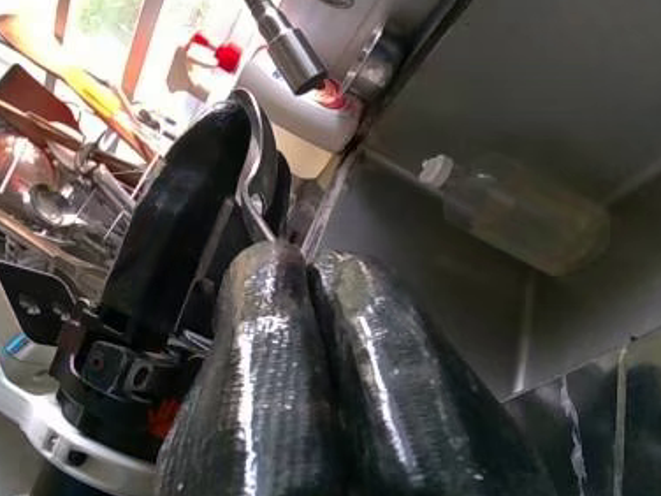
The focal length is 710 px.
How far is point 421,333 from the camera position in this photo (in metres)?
0.071

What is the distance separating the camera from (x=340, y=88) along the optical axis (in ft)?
2.342

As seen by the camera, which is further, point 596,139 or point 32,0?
point 32,0

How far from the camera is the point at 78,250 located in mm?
773

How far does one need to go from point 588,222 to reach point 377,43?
0.243 metres

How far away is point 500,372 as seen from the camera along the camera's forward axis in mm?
636

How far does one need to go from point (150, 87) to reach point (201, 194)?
707mm

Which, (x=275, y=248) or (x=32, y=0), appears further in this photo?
(x=32, y=0)

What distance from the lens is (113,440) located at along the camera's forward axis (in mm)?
195

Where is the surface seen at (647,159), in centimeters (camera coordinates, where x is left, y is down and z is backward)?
(-26.6, -7.6, -62.3)

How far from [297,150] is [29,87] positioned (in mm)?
349

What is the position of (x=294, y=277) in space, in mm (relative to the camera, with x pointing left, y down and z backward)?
(4, 3, -81)

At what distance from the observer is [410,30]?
0.640m

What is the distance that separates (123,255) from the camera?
21.1 cm

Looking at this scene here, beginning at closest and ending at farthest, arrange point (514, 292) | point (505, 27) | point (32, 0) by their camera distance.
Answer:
point (505, 27), point (514, 292), point (32, 0)

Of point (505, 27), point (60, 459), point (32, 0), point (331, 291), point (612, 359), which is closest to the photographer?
point (331, 291)

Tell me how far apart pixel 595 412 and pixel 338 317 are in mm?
104

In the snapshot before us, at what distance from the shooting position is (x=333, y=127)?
68.5 centimetres

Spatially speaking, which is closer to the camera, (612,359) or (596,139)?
(612,359)

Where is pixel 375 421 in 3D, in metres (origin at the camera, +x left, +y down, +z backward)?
(-0.004, 0.015, -0.063)

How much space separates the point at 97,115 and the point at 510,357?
0.554 metres

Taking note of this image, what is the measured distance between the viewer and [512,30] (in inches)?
22.23

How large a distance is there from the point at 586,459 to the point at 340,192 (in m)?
0.521
